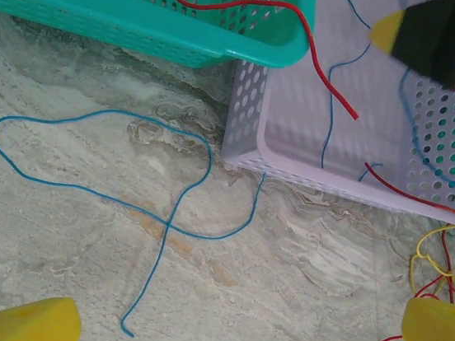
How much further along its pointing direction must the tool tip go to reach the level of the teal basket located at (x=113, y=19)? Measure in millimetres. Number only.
108

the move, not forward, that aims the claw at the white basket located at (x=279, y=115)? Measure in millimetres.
right by 40, then up by 4

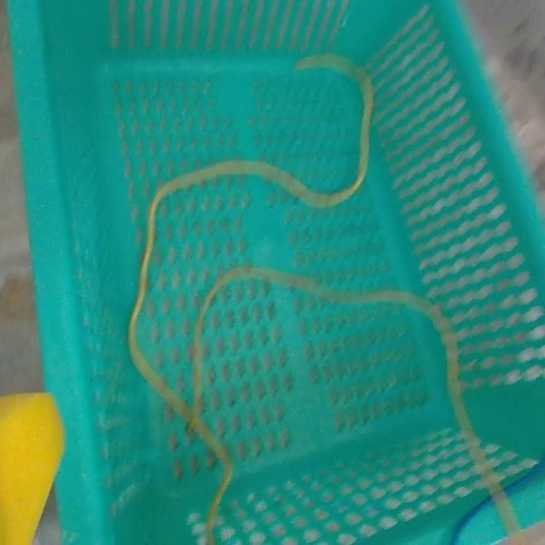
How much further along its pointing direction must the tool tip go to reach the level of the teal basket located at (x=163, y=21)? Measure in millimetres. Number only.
295

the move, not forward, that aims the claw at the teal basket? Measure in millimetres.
left by 103, then up by 47

